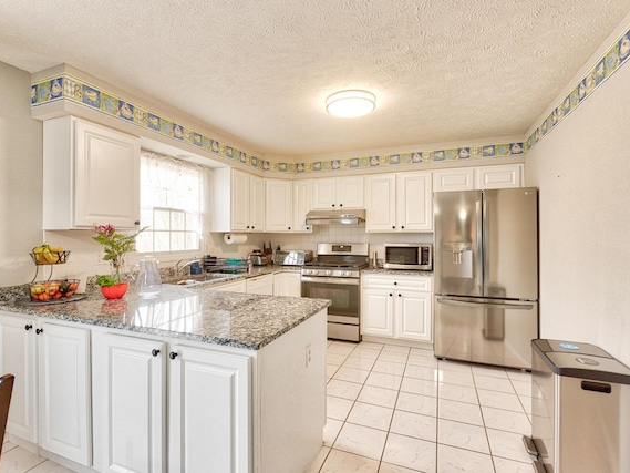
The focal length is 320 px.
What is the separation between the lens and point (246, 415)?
129cm

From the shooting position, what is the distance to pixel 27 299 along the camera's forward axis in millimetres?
2065

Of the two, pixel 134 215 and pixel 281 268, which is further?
pixel 281 268

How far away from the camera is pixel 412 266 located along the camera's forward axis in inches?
154

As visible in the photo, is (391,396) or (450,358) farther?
(450,358)

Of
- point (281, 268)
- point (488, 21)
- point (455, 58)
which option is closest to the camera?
point (488, 21)

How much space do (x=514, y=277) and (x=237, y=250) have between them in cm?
324

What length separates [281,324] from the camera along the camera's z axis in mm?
1511

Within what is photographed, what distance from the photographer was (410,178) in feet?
13.0

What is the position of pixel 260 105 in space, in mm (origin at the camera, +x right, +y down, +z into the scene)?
(-476, -1139, 2791)

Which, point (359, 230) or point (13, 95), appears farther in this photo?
point (359, 230)

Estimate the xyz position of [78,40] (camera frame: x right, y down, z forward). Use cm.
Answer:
(-138, -114, 185)

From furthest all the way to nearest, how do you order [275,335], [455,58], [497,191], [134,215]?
[497,191] → [134,215] → [455,58] → [275,335]

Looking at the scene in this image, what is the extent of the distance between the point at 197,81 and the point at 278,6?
3.29 feet

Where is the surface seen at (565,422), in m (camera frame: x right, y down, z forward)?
(1.26, 0.93, 1.63)

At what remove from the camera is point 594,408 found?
5.21ft

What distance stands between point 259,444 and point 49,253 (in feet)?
6.13

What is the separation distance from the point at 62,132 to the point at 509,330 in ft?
13.4

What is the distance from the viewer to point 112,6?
158cm

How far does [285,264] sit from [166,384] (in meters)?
3.10

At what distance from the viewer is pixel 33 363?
72.2 inches

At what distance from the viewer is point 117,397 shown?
1.57 m

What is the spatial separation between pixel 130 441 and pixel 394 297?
2935mm
